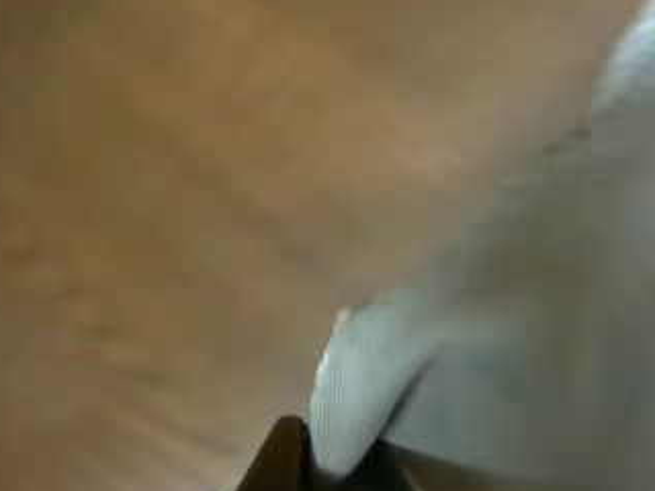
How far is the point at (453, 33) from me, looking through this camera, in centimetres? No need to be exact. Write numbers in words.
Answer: Twenty-five centimetres
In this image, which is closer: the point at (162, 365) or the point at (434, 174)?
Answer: The point at (434, 174)
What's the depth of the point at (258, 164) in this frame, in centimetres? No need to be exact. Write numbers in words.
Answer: Twenty-nine centimetres
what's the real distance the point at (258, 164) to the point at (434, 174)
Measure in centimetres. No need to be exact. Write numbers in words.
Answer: Eight centimetres
